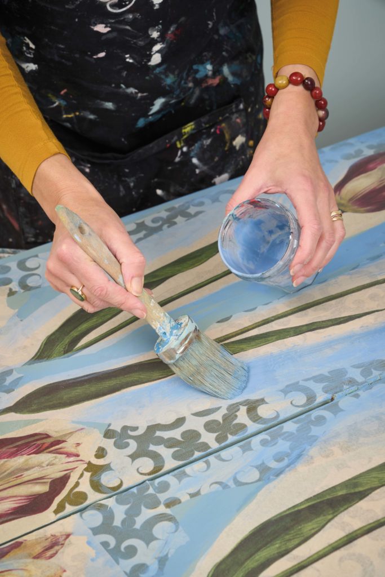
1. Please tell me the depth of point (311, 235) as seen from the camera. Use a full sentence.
The estimated depth of point (311, 235) from the camera is 35.4 in.
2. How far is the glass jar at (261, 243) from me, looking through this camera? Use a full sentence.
The camera sees the glass jar at (261, 243) at a depth of 36.8 in.
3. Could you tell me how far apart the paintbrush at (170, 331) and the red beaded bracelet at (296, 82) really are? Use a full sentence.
The distance separating the paintbrush at (170, 331) and the red beaded bracelet at (296, 82) is roughly 11.8 in.
